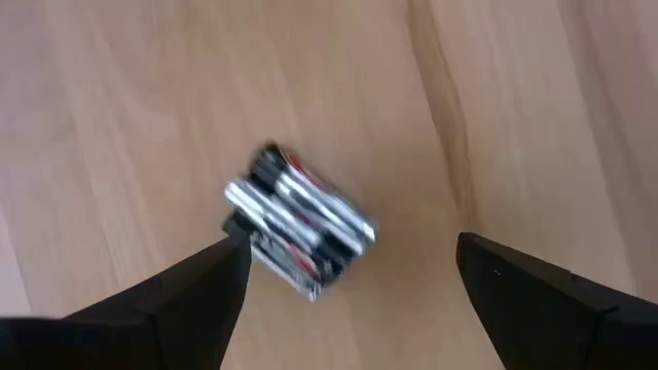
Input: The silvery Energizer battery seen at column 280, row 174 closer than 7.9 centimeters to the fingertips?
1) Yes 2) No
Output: 1)
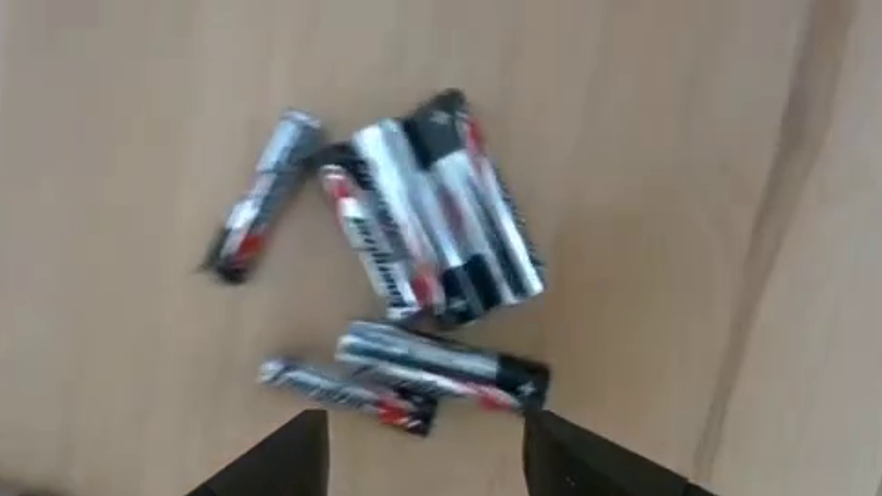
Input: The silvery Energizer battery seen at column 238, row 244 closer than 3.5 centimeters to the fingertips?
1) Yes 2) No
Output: 2)
